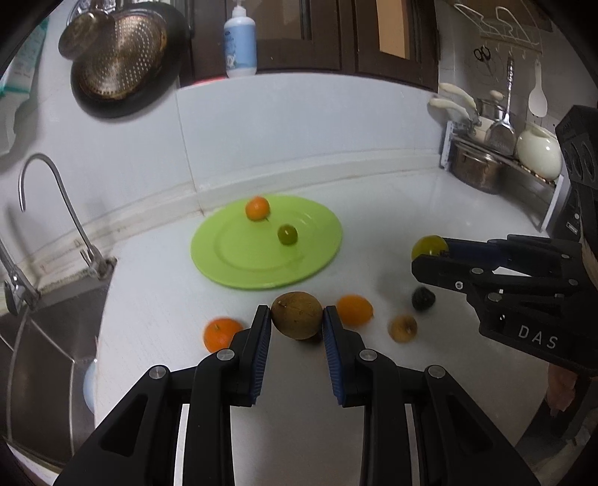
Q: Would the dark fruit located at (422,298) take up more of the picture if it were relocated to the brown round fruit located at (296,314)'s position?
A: Yes
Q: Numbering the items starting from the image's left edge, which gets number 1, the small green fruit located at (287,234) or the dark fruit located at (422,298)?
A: The small green fruit
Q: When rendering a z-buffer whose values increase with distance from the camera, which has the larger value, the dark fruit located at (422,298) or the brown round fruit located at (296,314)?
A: The dark fruit
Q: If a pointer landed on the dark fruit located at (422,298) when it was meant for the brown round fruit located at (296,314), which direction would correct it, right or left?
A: Left
